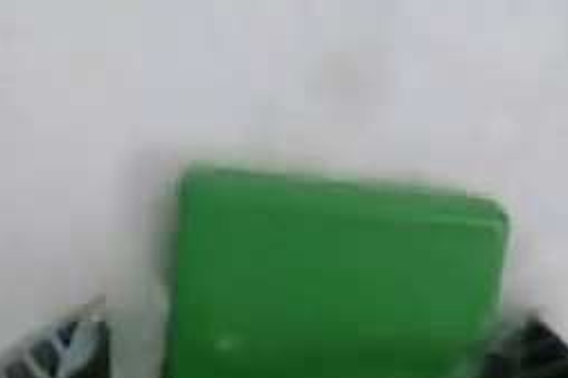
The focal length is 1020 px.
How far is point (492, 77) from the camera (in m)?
0.108
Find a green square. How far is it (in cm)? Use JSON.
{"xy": [330, 316], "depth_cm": 10.8}
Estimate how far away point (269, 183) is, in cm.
10.8
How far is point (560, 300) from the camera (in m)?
0.112
